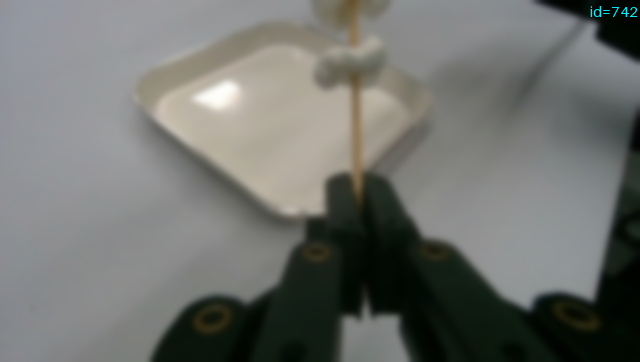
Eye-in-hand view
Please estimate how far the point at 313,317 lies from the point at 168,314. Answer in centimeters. 10.6 centimetres
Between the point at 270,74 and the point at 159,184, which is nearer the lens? the point at 159,184
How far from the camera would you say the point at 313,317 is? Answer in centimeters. 5.1 centimetres
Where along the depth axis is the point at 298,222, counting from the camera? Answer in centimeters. 16.3 centimetres
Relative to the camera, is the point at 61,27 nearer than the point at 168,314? no
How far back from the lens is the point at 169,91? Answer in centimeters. 21.5 centimetres
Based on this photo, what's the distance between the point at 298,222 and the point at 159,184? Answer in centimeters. 7.7 centimetres
